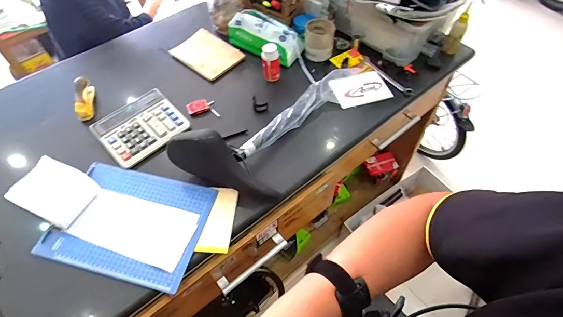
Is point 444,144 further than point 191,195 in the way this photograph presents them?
Yes

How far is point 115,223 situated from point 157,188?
0.363 feet

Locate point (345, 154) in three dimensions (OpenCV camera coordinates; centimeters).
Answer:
(19.1, -1.3, 101.6)

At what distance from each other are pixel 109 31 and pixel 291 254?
108.4 centimetres

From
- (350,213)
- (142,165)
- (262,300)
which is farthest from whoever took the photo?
(350,213)

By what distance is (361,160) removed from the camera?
1.031m

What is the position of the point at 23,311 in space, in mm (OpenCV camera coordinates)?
(-492, 291, 645)

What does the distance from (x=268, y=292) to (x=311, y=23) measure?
37.18 inches

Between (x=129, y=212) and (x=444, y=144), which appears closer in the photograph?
(x=129, y=212)

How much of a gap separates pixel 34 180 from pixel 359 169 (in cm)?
126.9

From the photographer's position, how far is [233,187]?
0.724m

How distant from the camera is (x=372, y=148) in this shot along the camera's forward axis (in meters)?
1.000

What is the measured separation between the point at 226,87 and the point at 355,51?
0.405 meters

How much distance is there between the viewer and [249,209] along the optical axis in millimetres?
731

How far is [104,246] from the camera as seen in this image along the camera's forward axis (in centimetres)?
68.4

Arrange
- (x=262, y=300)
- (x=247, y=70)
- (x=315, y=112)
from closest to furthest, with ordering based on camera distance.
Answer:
(x=315, y=112) < (x=247, y=70) < (x=262, y=300)

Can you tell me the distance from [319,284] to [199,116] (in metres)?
0.649

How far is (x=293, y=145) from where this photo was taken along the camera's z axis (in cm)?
99.7

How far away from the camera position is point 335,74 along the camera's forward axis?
0.865 meters

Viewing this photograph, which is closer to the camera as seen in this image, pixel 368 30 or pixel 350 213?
pixel 368 30

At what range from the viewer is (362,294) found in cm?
33.3

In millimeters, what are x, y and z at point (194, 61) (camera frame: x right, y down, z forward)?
(-249, -278, 967)

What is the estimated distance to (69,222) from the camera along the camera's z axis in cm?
70.2
